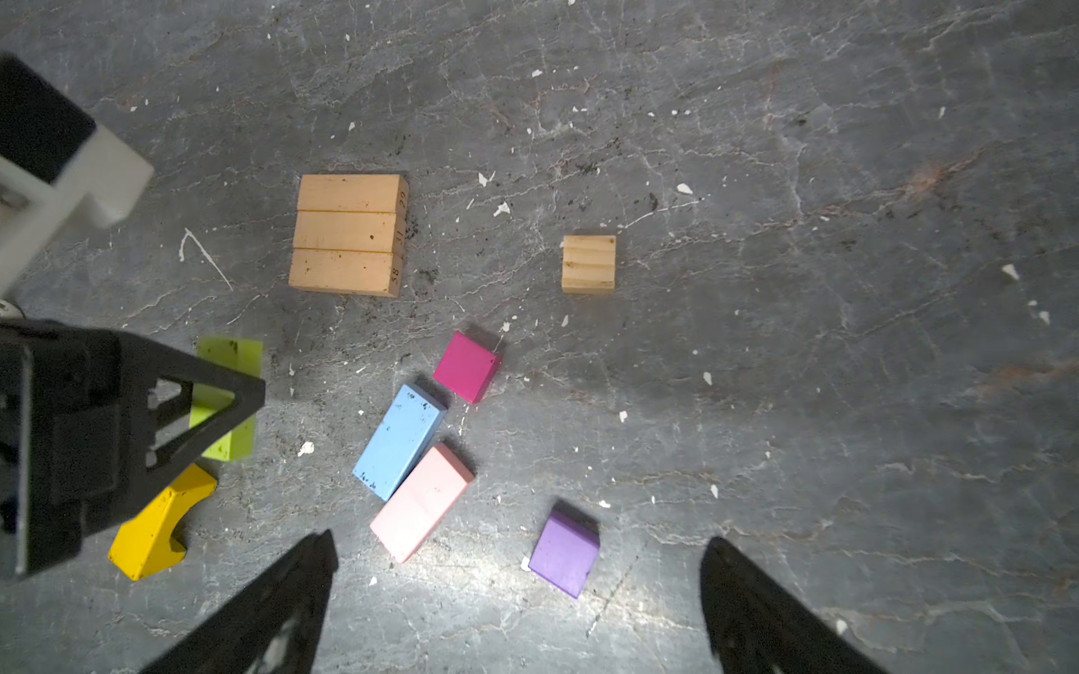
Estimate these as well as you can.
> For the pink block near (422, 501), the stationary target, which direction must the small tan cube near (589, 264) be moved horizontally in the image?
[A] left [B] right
[A] left
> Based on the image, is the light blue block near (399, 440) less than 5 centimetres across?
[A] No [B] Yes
[B] Yes
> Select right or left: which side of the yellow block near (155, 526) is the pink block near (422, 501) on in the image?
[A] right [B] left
[A] right
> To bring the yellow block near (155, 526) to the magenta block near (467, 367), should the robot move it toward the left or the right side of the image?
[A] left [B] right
[B] right
